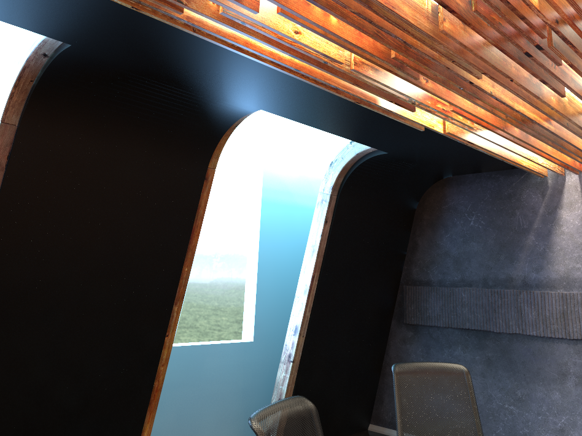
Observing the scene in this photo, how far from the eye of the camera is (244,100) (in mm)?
3982

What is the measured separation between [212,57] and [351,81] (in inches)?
34.0

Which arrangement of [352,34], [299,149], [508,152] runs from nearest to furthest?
[352,34] → [508,152] → [299,149]

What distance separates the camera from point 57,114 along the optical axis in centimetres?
362

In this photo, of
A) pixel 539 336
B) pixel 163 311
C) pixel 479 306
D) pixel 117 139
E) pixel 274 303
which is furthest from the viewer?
pixel 274 303

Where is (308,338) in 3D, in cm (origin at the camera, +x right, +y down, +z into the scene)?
(19, 126, 598)

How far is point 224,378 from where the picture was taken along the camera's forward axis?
6.18 meters

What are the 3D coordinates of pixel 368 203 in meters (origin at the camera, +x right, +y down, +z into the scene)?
(0.89, -0.17, 6.22)

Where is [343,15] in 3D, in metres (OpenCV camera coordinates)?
(0.24, -0.93, 2.37)

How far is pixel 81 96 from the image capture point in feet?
11.9

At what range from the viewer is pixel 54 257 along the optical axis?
3.90 metres

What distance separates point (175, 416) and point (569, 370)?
391 cm

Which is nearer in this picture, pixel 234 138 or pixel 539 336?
pixel 539 336

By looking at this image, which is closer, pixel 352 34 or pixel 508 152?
pixel 352 34

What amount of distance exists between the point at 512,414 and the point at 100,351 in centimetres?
420

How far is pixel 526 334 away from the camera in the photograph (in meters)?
5.86

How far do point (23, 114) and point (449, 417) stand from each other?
3.43 m

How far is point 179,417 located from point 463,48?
4.61m

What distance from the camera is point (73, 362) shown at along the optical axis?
4.19 metres

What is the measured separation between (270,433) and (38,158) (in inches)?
97.9

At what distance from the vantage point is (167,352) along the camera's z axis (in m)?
4.78

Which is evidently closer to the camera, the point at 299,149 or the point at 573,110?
the point at 573,110

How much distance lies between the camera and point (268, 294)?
22.0ft
